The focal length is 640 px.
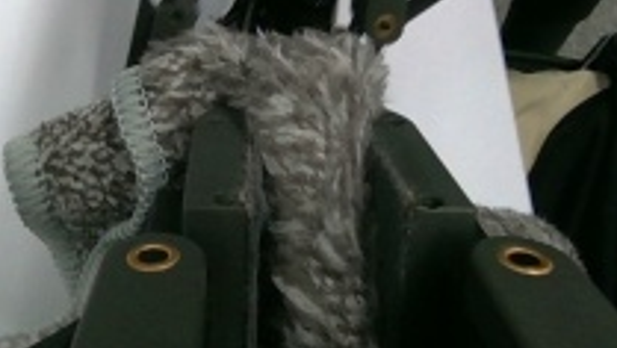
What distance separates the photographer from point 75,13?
0.201 meters

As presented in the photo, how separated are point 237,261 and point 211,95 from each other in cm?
2.7

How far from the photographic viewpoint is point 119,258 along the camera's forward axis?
6.7cm

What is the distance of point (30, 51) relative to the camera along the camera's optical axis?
19.2 cm

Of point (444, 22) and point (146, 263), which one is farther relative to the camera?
point (444, 22)

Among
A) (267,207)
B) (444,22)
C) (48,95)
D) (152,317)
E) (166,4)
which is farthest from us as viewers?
(444,22)

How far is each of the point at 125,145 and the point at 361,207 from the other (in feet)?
0.113

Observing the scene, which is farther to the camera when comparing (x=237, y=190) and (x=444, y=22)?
(x=444, y=22)

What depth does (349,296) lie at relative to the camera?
82 millimetres

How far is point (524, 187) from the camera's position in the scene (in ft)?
0.728

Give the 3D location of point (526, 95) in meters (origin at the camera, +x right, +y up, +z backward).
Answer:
(0.120, 0.044, -0.367)

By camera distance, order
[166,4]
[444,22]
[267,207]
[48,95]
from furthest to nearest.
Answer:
[444,22]
[48,95]
[166,4]
[267,207]

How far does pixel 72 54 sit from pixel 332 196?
14.2cm

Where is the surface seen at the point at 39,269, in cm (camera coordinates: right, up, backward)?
(-7.4, -2.7, -17.3)

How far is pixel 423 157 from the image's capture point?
3.43 inches

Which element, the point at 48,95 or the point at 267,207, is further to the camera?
the point at 48,95

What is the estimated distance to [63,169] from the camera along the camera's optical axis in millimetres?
89

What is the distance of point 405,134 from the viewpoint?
0.093m

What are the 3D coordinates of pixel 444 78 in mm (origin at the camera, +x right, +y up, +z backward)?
(47, 34, -229)

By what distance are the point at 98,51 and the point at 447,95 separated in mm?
120

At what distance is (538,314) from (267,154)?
3.8cm

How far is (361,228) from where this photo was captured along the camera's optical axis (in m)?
0.086
